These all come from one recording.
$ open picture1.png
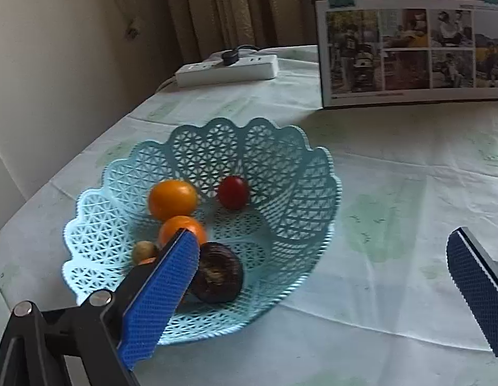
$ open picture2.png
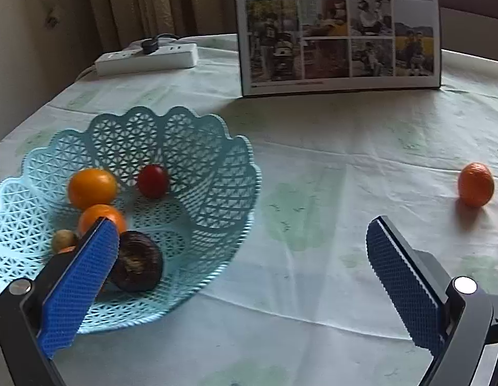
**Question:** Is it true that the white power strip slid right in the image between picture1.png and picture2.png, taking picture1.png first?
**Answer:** no

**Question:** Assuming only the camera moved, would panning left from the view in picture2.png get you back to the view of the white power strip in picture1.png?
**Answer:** yes

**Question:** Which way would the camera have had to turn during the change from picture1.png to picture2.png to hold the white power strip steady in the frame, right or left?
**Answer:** left

